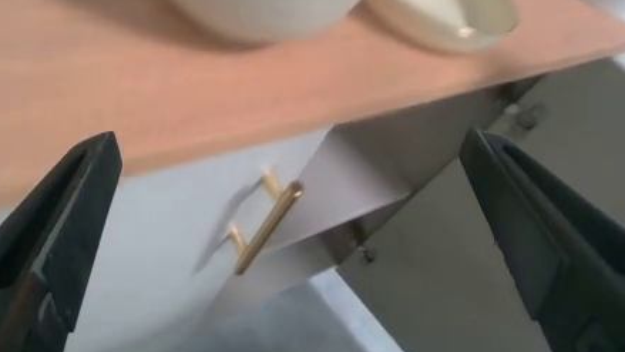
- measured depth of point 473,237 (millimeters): 706
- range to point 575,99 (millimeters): 564
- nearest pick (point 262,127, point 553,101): point 262,127
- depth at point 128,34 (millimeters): 225
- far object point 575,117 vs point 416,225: point 416,225
